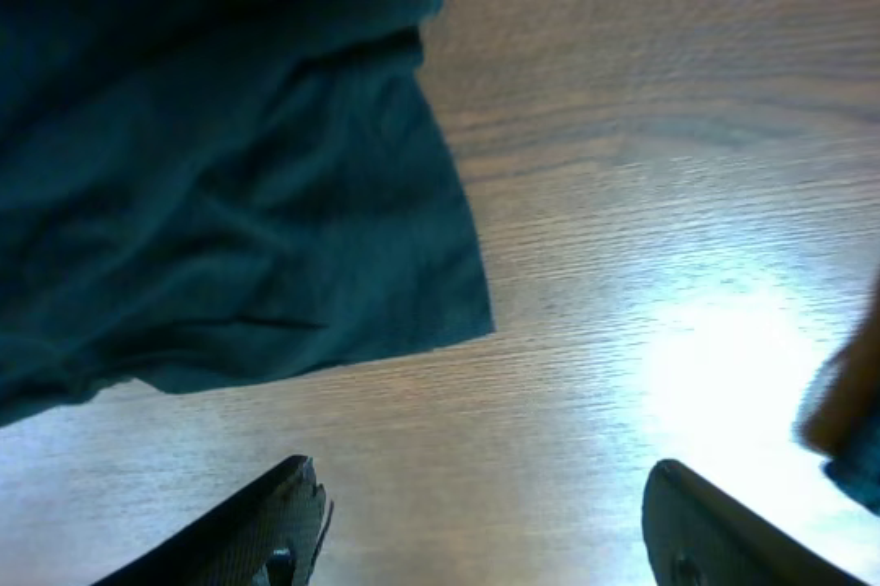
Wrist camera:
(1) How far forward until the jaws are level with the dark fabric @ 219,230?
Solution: 12.1 centimeters
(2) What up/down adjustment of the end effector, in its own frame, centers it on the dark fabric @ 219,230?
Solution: Up: 0.8 centimeters
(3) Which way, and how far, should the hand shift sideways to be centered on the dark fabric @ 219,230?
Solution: Left: 10.1 centimeters
